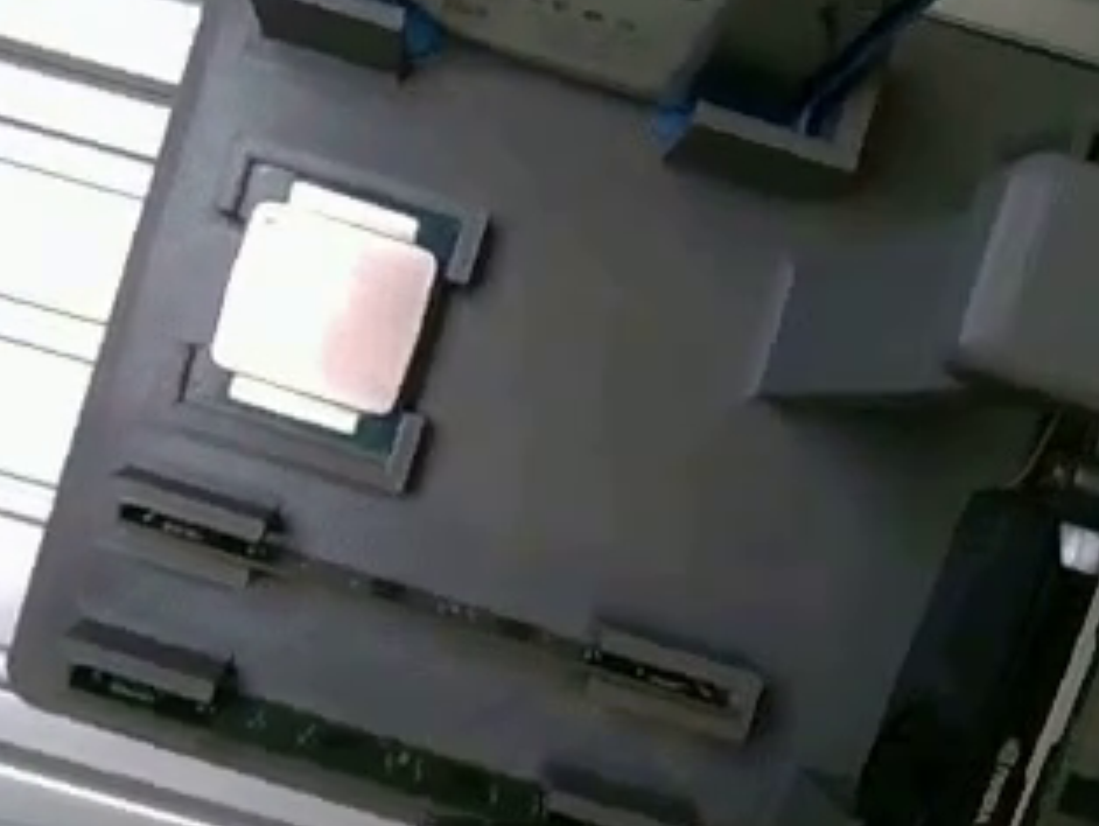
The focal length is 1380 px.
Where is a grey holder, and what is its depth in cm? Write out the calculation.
Pixel: (1065, 288)
Edge pixels: (985, 382), (998, 175)
Size in pixels = sqrt((998 - 985)**2 + (382 - 175)**2) = 207 px
Real size ~ 2.7 cm
Distance from the camera = focal length * real size / size in pixels = 1380 * 2.7 / 207 = 18.0 cm
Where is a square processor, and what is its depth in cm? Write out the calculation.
Pixel: (327, 299)
Edge pixels: (299, 397), (354, 205)
Size in pixels = sqrt((354 - 299)**2 + (397 - 205)**2) = 200 px
Real size ~ 4.3 cm
Distance from the camera = focal length * real size / size in pixels = 1380 * 4.3 / 200 = 29.7 cm
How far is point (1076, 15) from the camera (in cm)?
31.0
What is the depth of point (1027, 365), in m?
0.17
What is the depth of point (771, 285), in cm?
30.7
